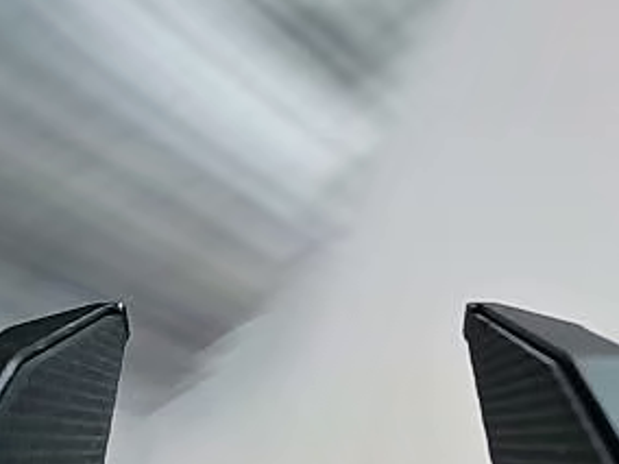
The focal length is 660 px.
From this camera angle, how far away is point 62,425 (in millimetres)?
79

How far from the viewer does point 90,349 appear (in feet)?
0.296

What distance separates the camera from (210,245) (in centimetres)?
13.3

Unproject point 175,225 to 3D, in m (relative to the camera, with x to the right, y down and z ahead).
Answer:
(-0.026, -0.001, 0.129)

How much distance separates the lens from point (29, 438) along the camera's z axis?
69mm

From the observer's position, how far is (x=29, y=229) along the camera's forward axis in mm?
115

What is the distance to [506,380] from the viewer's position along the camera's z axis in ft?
0.275

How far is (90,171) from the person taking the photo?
0.394ft

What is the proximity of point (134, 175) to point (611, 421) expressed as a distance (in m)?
0.092

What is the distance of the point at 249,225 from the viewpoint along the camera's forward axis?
5.40 inches

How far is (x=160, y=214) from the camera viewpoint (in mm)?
127

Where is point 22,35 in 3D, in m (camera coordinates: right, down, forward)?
(-0.048, -0.033, 0.113)

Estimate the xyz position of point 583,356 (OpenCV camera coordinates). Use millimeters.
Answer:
(29, 13, 69)
